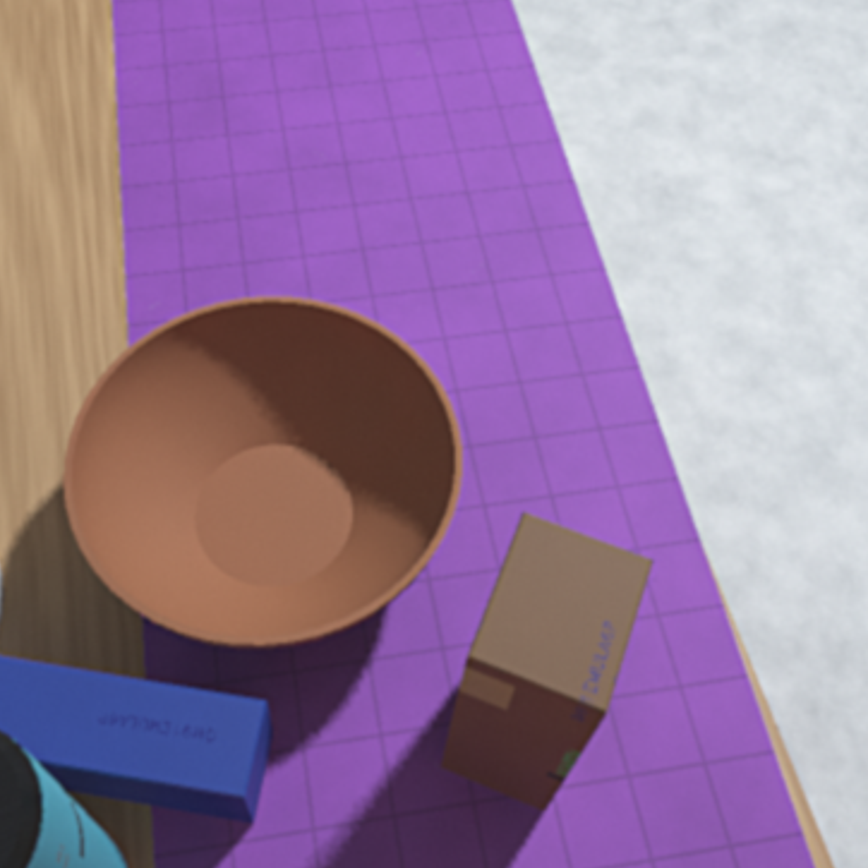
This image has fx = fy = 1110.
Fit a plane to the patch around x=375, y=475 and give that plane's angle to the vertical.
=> About 51 deg.
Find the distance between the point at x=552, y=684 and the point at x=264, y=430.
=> About 8.3 in.
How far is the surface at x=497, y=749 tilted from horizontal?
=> About 90 deg.
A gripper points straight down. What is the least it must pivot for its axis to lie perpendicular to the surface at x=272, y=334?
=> About 62 deg.
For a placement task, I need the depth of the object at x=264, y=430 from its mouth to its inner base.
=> About 2.0 in.
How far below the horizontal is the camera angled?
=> About 59 deg.
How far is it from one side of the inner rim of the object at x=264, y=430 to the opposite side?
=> About 5.7 in.
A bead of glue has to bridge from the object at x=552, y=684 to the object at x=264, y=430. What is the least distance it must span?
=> About 1.1 in.
